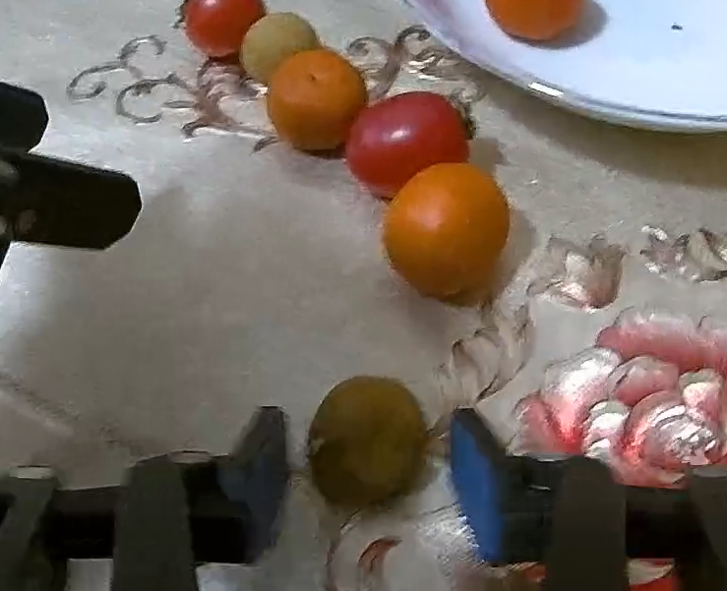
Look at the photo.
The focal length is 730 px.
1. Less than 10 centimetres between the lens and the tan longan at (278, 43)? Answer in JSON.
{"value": false}
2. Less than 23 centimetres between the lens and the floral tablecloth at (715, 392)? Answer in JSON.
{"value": true}
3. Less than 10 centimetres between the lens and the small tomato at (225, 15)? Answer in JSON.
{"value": false}
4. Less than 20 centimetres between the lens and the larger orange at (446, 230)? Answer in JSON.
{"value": true}
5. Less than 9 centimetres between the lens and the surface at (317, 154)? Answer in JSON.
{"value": false}
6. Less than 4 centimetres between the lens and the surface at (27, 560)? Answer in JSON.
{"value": false}
